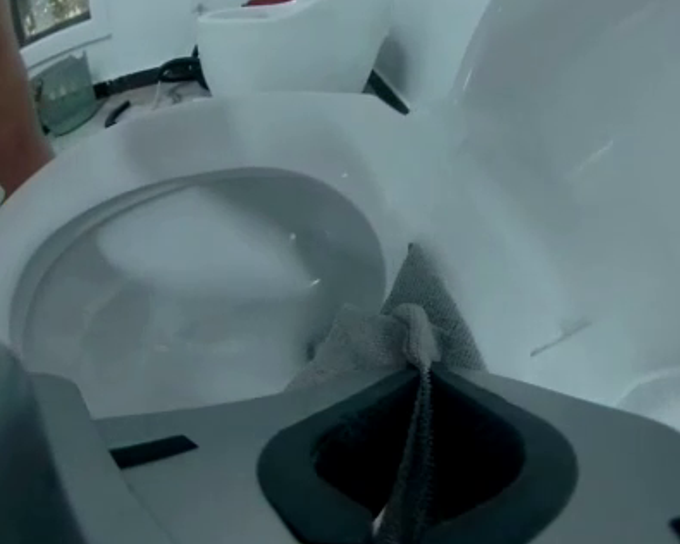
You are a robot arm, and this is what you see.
Input: Compare the depth of the surface at (448, 37) and the toilet seat at (197, 157); which is closer to the camera?
Output: toilet seat at (197, 157)
Input: Compare the depth of the surface at (333, 59) and the surface at (381, 143); which is closer to the camera?
Output: surface at (381, 143)
Input: Compare the depth of the surface at (618, 23) and the surface at (229, 100); which is closer to the camera?
Output: surface at (618, 23)
Input: Could you estimate how far the surface at (401, 228) is from the camera (m)? Leave out the unit.
Output: 0.193
Input: Depth estimate for the surface at (398, 155), please. Answer in m. Leave out the unit.
Output: 0.216
Input: What is the true 3D distance from the surface at (381, 143) to the toilet seat at (197, 157) (m)? Leave out the unit.
Output: 0.170
